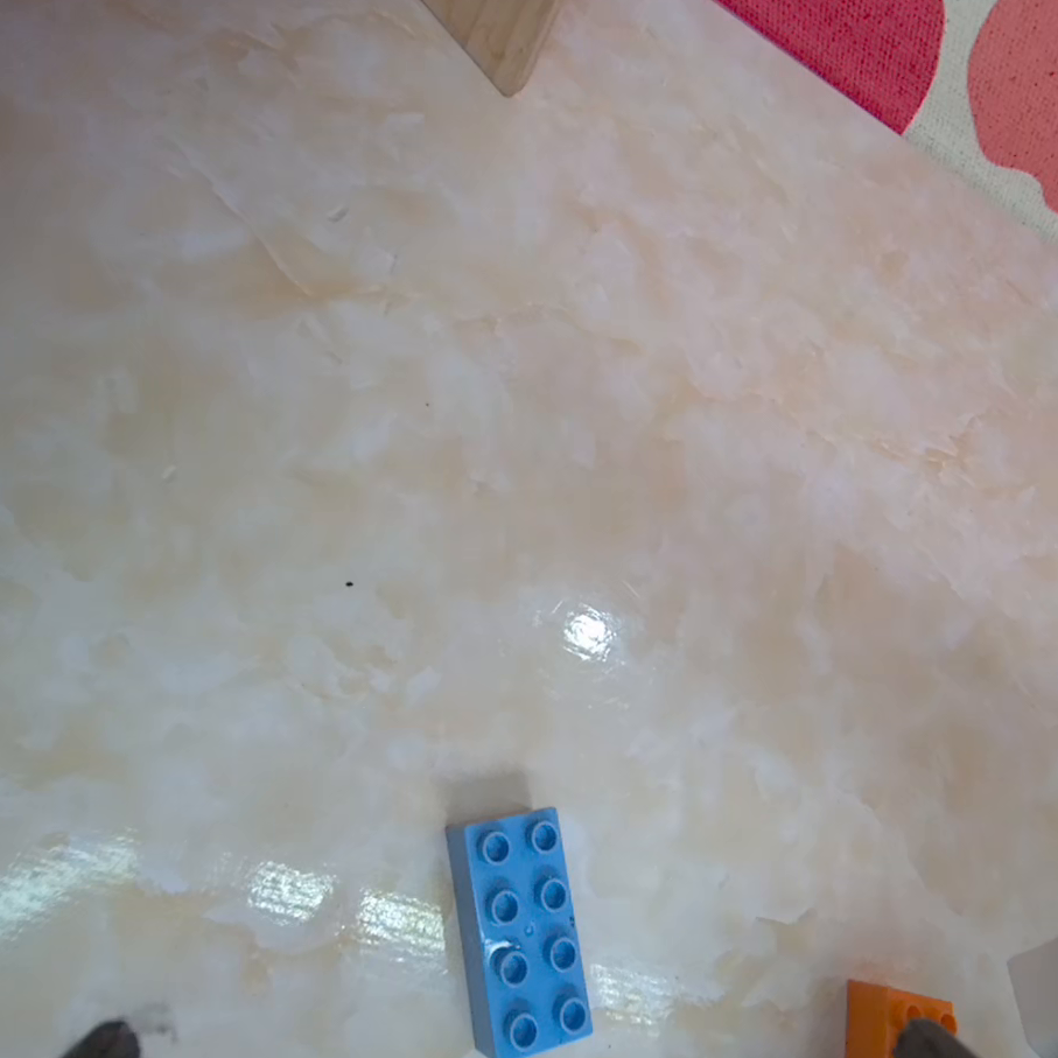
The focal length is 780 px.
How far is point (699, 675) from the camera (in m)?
0.303
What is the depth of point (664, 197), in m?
0.359
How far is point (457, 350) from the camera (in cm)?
29.7
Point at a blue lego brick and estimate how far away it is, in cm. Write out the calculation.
Pixel: (517, 940)
Opposite edges: (461, 947), (576, 927)
Span in the image = sqrt((576 - 461)^2 + (947 - 927)^2) = 117 px
Physical span ≈ 3.5 cm
Depth = focal length * physical span / span in the image = 780 * 3.5 / 117 = 23.3 cm
